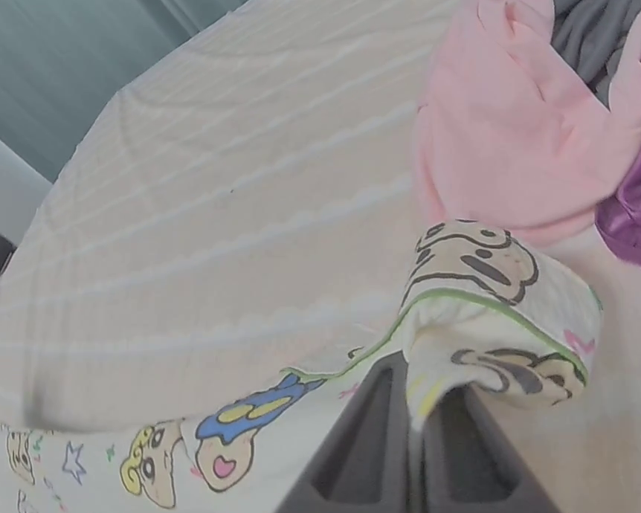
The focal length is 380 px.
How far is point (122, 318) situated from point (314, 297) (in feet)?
0.780

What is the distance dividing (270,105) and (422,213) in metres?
0.282

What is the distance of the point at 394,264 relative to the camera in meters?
0.222

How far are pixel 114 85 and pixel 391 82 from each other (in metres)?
1.671

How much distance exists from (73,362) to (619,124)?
1.675 ft

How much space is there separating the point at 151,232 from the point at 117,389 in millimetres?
180

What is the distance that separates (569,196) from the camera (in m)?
0.147

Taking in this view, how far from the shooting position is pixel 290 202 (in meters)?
0.310

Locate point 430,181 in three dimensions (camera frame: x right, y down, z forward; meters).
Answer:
(0.061, -0.041, 0.207)

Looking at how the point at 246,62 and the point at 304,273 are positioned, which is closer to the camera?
the point at 304,273

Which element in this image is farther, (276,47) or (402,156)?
(276,47)

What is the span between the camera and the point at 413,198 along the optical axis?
23.7 centimetres

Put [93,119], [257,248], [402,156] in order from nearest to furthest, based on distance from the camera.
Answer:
[402,156], [257,248], [93,119]

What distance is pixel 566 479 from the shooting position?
125 mm

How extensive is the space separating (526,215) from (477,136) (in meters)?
0.047

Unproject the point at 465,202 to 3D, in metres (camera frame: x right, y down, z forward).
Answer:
(0.071, -0.025, 0.180)

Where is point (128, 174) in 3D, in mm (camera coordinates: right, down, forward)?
(-322, -121, 615)

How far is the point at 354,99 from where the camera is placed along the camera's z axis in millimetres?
334

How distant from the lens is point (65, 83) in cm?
154.3

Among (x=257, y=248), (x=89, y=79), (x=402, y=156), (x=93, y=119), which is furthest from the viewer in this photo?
(x=93, y=119)

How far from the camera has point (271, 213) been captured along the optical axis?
31.7 cm

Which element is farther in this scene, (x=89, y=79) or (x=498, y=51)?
(x=89, y=79)

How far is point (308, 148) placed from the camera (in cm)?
33.5
